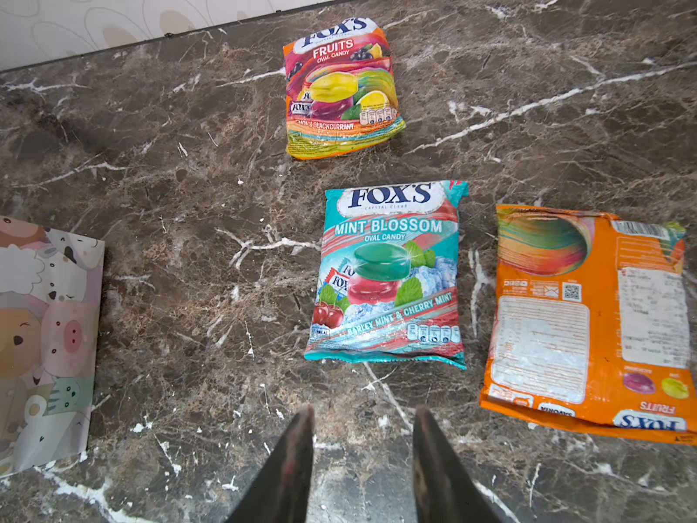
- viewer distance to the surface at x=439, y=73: 31.5 cm.
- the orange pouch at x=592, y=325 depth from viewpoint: 18.9 cm.
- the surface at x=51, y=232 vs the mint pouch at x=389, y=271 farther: The surface at x=51, y=232.
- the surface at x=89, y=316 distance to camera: 32.0 cm.
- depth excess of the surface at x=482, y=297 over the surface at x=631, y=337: 6.3 cm.
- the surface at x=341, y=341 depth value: 24.4 cm.
